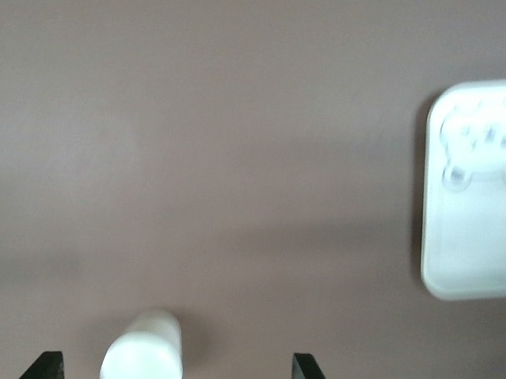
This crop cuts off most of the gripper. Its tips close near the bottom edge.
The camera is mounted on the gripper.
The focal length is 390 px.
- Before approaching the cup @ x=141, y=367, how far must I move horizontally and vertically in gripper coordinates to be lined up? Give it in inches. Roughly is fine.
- 2 inches left, 4 inches down
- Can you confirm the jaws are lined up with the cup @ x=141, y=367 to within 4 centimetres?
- no
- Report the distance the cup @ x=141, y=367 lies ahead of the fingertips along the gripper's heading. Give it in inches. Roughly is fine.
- 8 inches
